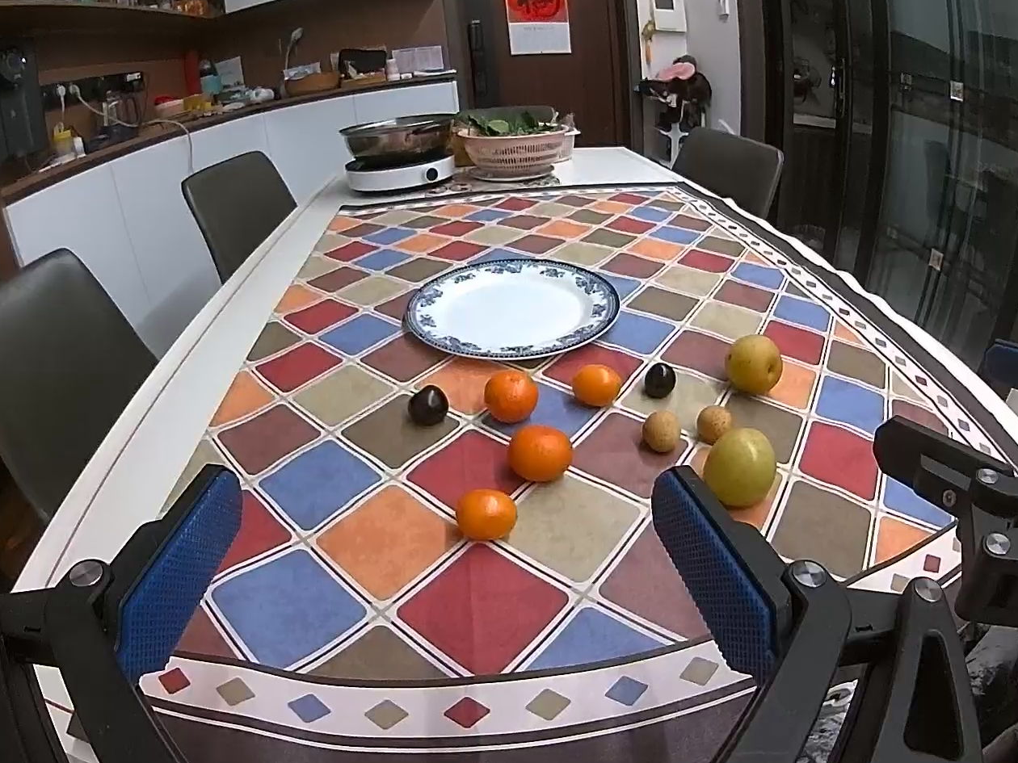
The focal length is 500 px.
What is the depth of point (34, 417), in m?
0.602
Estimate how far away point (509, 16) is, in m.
2.225
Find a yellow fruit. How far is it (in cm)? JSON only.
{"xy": [755, 364], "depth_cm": 33.0}
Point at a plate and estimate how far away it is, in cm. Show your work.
Location: (531, 306)
Endpoints: (405, 315), (619, 303)
Size in the image = sqrt((619 - 405)^2 + (315 - 303)^2) = 214 px
True size: about 21.8 cm
Distance = focal length * true size / size in the image = 500 * 21.8 / 214 = 50.9 cm
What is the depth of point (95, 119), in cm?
130.1
